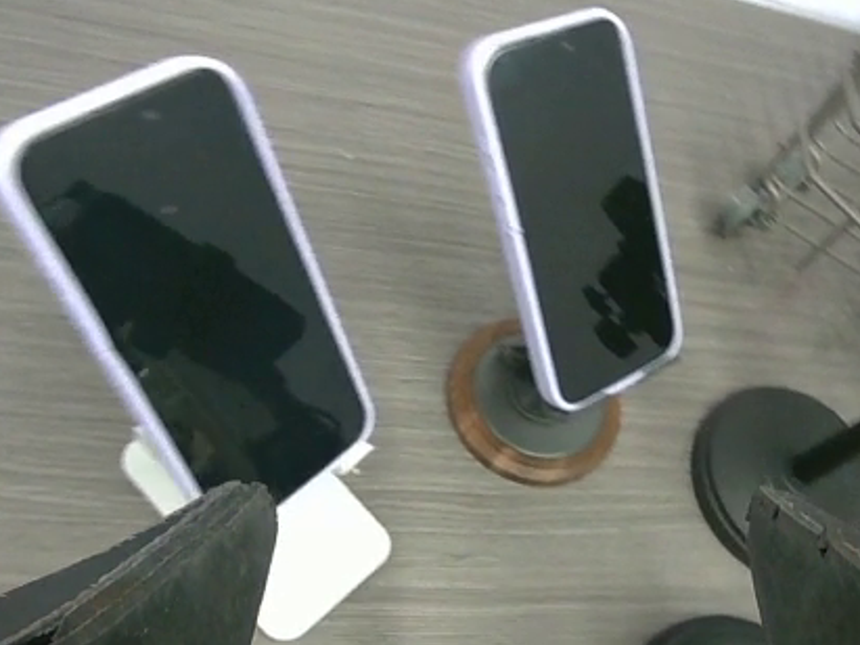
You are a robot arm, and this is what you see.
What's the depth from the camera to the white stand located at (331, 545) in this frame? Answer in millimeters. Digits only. 358
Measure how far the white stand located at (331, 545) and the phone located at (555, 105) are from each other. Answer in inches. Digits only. 8.1
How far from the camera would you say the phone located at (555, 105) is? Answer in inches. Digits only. 12.1
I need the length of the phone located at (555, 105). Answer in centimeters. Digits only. 15.0
